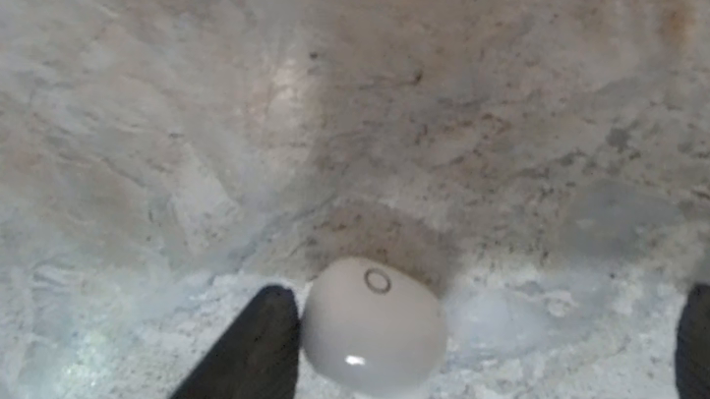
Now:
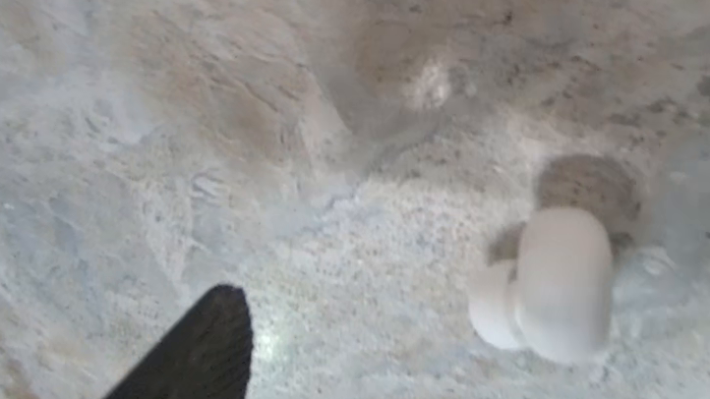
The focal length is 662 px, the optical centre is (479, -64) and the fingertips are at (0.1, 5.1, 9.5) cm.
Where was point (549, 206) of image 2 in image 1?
[455, 262]
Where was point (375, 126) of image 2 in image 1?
[264, 195]
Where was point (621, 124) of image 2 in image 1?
[531, 178]
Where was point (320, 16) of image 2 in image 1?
[199, 81]
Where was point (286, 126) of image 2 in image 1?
[155, 202]
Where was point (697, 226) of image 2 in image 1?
[601, 268]
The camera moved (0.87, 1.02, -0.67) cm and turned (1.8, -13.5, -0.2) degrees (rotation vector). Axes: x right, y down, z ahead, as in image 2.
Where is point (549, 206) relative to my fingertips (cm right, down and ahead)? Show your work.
In image 1: (455, 262)
Lens distortion: small
Without the rotation = (455, 262) rotated by (-1.8, 13.5, 0.2) degrees = (612, 295)
Shift in y = 295 − 206 = 89 px
Pixels from centre = 295 − (-64) = 359 px
Depth = (focal length × move down − pixels from centre × move ahead) / shift = (662 × 1.02 − 359 × (-0.67)) / 89 = (675.24 − (-240.53)) / 89 = 915.77 / 89 = 10.3 cm
Right of the camera ≈ 1.1 cm
Down from the camera ≈ 3.9 cm
Offset = (right, down, depth) − fingertips = (1.1, 3.9, 10.3) − (0.1, 5.1, 9.5) = (1.0, -1.2, 0.8) cm
Between the fingers? maybe
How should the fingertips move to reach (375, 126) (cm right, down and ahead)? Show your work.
In image 1: (264, 195)
Lens distortion: small
Without the rotation = (264, 195) rotated by (-1.8, 13.5, 0.2) degrees = (425, 206)
Shift in y = 206 − 126 = 80 px
Pixels from centre = 206 − (-64) = 270 px
Depth = (focal length × move down − pixels from centre × move ahead) / shift = (662 × 1.02 − 270 × (-0.67)) / 80 = (675.24 − (-180.9)) / 80 = 856.14 / 80 = 10.7 cm
Right of the camera ≈ -1.7 cm
Down from the camera ≈ 2.8 cm
Offset = (right, down, depth) − fingertips = (-1.7, 2.8, 10.7) − (0.1, 5.1, 9.5) = (-1.8, -2.3, 1.2) cm
Between the fingers? no
